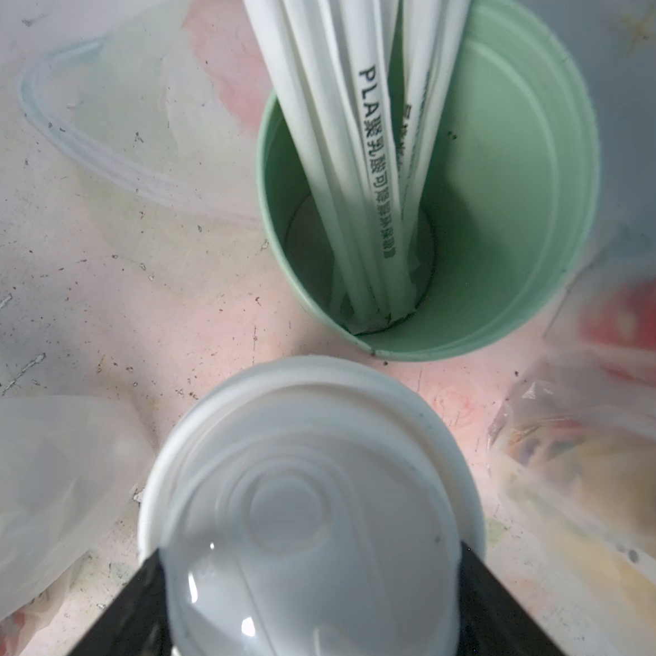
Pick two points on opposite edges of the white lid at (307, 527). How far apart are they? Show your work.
Actual size ≈ 6.5 cm
Edge pixels: (164, 527), (456, 527)
Size in pixels = 456 - 164 = 292 px
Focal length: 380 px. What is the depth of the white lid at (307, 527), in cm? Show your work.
Distance from the camera = focal length · actual size / size in pixels = 380 · 6.5 / 292 = 8.5 cm
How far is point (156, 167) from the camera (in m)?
0.27
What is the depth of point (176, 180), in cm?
27.4
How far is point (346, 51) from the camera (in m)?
0.11
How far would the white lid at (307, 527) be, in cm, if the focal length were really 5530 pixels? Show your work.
Distance from the camera = focal length · actual size / size in pixels = 5530 · 6.5 / 292 = 123.1 cm
